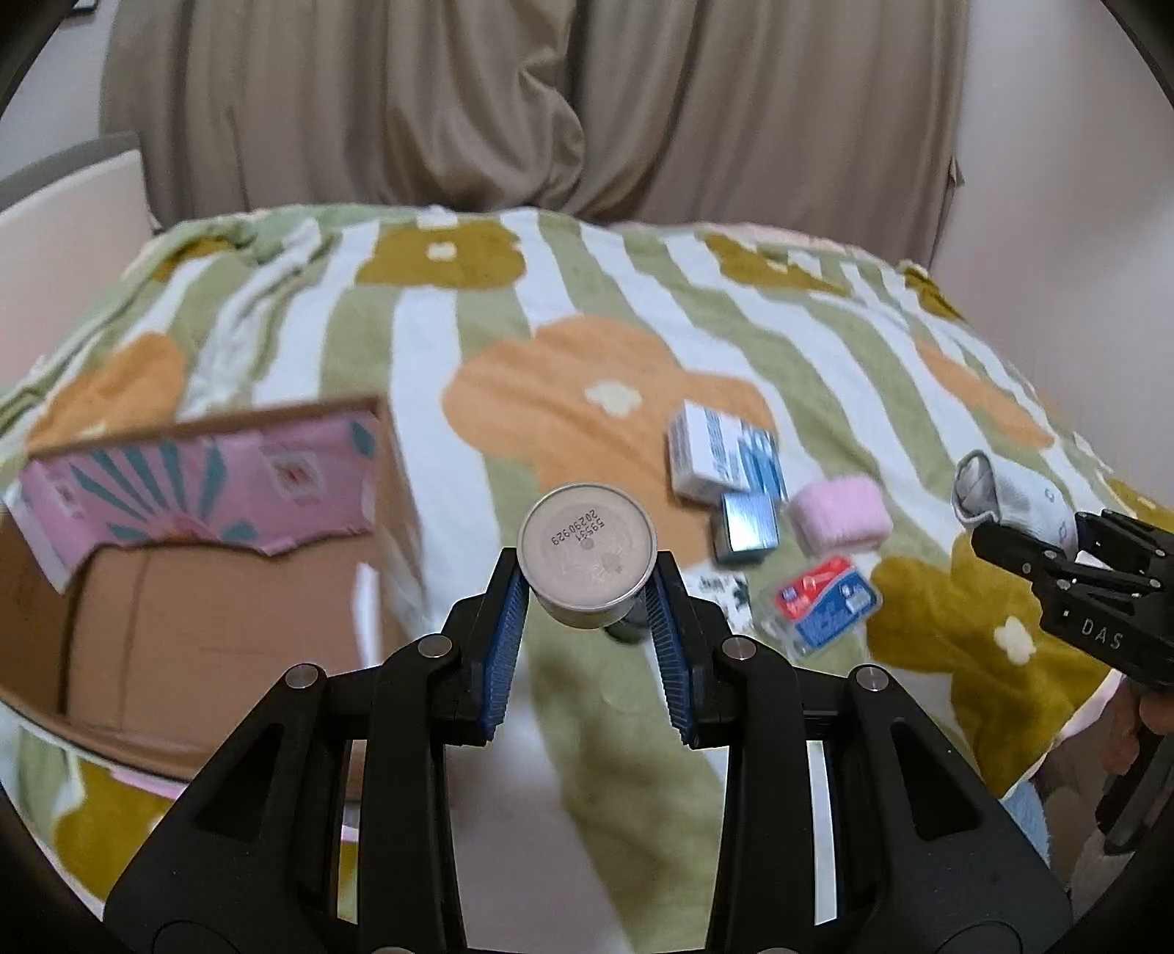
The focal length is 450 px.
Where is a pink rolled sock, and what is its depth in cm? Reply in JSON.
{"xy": [844, 514], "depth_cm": 27.6}
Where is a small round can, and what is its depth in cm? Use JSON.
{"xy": [585, 551], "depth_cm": 10.5}
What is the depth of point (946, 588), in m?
0.254
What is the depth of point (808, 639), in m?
0.216
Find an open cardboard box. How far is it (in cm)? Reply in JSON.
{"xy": [221, 588], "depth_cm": 20.0}
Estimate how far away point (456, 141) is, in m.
0.692
